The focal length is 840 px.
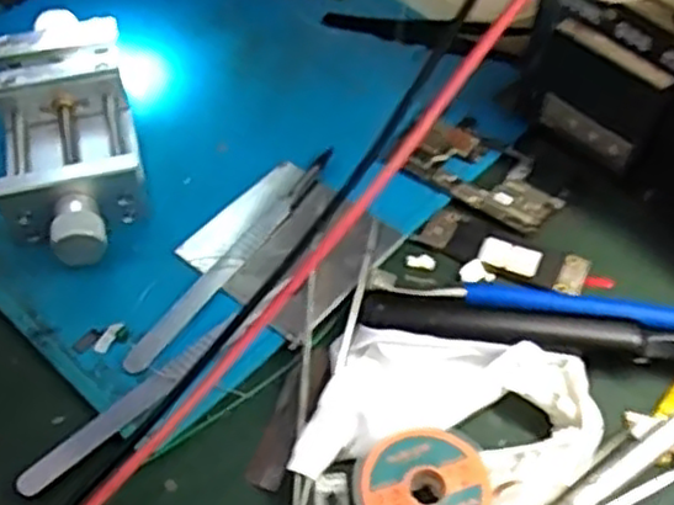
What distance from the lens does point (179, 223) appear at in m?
0.346

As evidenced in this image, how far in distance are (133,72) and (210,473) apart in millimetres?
195

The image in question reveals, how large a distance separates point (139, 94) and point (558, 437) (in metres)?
0.234

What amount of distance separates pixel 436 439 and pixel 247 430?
0.066 metres

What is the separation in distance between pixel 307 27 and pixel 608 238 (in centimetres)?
17.8

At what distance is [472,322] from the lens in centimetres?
30.5

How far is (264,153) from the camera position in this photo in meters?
0.369

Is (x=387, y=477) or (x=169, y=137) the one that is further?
(x=169, y=137)

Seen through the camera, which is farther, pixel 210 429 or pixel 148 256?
pixel 148 256

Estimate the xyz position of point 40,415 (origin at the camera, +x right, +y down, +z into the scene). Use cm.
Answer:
(-10.6, 5.8, 29.3)

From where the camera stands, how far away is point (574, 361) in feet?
0.985

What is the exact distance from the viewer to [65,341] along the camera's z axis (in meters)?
0.309

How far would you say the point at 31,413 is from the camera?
29.4cm

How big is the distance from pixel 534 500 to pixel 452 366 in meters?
0.052

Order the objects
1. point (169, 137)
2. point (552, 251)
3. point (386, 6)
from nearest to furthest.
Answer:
point (552, 251) → point (169, 137) → point (386, 6)

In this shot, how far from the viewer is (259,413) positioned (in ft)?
0.974

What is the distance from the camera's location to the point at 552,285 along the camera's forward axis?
326 mm

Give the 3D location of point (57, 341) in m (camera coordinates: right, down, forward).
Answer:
(-0.104, 0.033, 0.308)

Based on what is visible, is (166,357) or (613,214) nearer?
(166,357)

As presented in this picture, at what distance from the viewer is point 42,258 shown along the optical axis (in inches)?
13.24

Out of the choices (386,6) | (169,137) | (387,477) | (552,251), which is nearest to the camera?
(387,477)

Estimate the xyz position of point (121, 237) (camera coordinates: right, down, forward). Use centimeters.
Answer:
(-8.9, -0.6, 34.0)

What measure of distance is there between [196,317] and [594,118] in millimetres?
171
